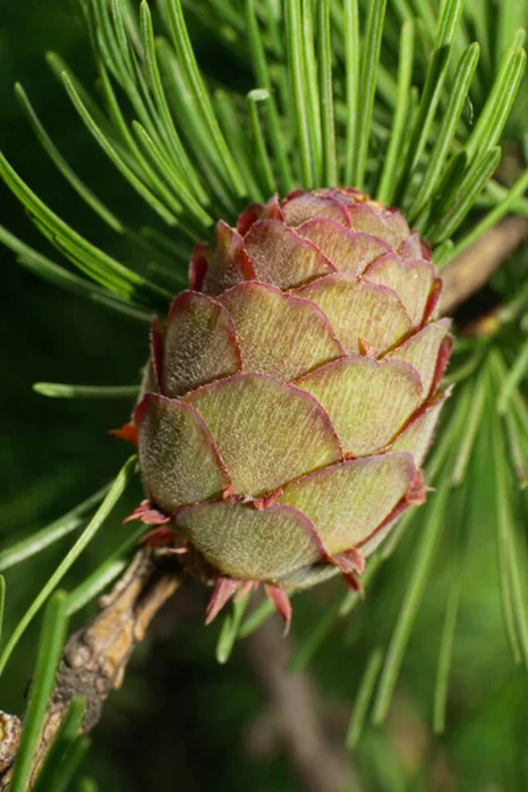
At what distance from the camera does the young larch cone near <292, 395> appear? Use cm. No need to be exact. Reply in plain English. 8 centimeters from the camera.
